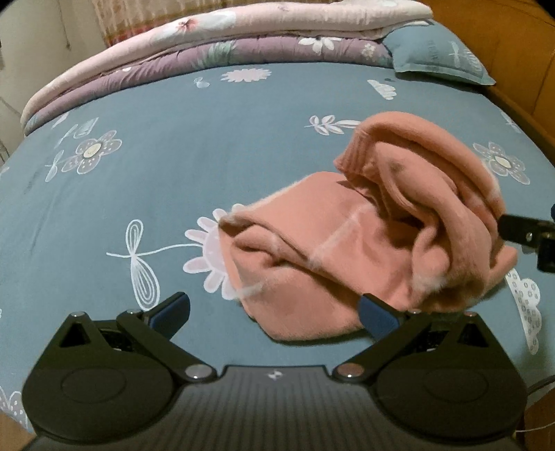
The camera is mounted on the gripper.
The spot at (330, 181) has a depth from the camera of 11.0 in.
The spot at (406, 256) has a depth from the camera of 7.3 in.
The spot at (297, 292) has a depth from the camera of 8.2 in.
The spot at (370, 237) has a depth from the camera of 7.9 in.
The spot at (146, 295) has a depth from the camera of 10.2 in.
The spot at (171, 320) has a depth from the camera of 4.6 in.
